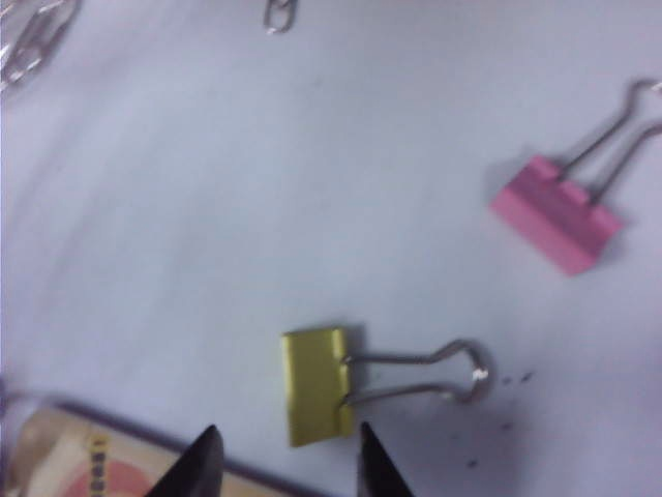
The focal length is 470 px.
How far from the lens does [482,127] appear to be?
0.123 metres

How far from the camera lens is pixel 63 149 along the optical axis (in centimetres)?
14.3

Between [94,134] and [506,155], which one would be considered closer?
[506,155]

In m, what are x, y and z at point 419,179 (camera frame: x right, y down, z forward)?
(0.022, -0.018, 0.124)

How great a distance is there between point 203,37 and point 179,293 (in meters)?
0.075

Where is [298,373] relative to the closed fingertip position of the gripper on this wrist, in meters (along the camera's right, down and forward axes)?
(-0.001, -0.006, 0.020)

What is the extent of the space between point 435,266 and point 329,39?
7.0 centimetres

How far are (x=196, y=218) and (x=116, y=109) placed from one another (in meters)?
0.043

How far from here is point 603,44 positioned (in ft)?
0.393

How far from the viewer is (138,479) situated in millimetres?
123

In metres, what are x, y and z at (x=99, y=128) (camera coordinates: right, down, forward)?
(-0.071, -0.035, 0.141)

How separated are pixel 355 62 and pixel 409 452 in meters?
0.104

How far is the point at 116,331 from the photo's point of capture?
13.4 cm

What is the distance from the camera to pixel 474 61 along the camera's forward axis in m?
0.125

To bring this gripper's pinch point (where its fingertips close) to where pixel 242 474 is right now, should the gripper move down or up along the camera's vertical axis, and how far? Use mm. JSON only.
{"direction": "down", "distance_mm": 22}

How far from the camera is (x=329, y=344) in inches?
4.65

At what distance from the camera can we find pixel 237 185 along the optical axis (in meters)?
0.132

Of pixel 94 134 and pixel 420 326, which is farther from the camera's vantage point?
pixel 94 134

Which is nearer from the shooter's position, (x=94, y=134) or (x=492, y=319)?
(x=492, y=319)

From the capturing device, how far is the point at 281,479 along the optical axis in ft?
0.397

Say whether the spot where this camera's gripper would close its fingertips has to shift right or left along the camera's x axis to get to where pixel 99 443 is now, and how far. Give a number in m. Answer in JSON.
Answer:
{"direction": "left", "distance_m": 0.054}

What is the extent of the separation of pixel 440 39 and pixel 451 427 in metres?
0.100

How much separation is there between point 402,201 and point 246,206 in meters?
0.043

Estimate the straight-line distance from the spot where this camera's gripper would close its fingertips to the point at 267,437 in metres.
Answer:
0.032

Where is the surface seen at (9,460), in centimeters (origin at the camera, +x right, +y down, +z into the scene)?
(-9.0, 5.8, 12.8)
